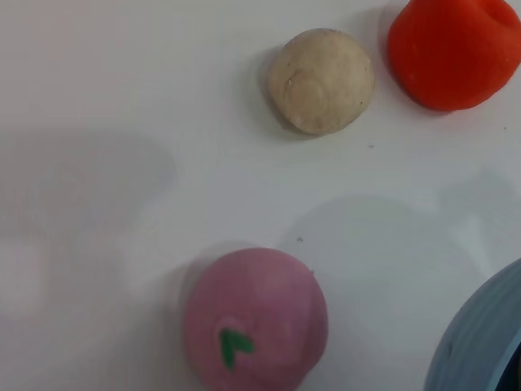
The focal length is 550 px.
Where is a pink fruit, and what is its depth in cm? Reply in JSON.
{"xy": [255, 321], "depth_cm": 21.9}
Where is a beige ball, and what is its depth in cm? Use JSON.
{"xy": [320, 79], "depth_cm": 28.4}
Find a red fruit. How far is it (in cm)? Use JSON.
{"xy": [459, 39], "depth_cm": 31.9}
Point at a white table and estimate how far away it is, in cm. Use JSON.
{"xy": [135, 65], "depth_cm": 29.8}
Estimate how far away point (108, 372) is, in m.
0.236
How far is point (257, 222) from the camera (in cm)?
28.6
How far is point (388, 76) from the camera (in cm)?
35.8
